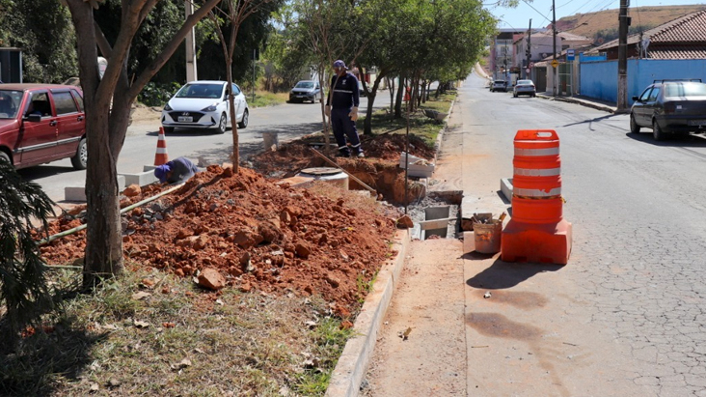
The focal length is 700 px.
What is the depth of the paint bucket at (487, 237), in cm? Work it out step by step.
Edge pixels: (494, 220), (494, 254)
Actual span: about 33.2 cm
Apparent span = 254 - 220 = 34 px
Depth = focal length * actual span / apparent span = 700 * 33.2 / 34 = 683.5 cm
